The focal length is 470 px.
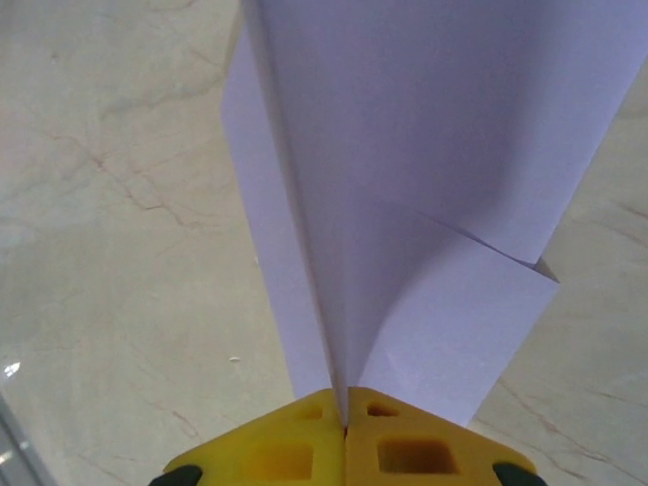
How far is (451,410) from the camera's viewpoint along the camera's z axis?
103mm

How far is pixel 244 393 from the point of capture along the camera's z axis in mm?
142

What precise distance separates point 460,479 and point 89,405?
182 millimetres

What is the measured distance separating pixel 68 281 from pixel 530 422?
0.183m

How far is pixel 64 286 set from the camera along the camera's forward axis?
200 millimetres

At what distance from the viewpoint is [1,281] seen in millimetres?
236

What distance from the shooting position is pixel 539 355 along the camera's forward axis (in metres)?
0.092

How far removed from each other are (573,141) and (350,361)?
6.9 cm

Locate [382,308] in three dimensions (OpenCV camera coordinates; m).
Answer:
(0.014, 0.015, 0.108)

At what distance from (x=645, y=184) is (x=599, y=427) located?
0.046m

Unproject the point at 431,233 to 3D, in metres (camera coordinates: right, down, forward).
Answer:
(0.023, -0.002, 0.101)

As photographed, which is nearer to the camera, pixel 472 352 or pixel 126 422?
pixel 472 352

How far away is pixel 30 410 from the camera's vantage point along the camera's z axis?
228 mm

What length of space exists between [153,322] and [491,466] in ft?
0.434

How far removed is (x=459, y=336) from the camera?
0.099 meters

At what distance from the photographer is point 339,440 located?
0.230 ft

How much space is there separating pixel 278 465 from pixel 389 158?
0.219ft

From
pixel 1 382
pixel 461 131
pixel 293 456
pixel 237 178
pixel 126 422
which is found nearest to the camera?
pixel 293 456

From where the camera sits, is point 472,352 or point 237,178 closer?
point 472,352

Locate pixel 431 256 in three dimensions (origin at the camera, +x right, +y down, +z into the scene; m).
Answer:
(0.023, 0.003, 0.101)

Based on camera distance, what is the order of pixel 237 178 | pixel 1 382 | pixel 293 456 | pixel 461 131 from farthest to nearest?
pixel 1 382
pixel 237 178
pixel 461 131
pixel 293 456

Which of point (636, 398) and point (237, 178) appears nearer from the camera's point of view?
point (636, 398)

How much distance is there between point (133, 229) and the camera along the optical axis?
16.8cm
